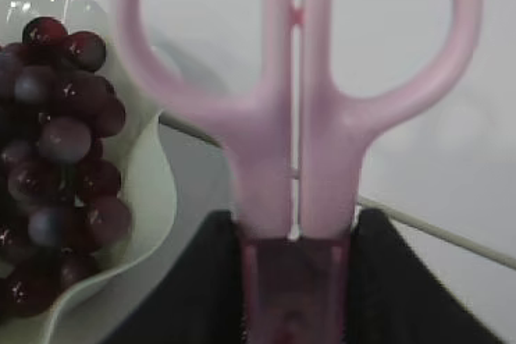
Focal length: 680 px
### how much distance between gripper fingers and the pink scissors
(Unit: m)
approximately 0.012 meters

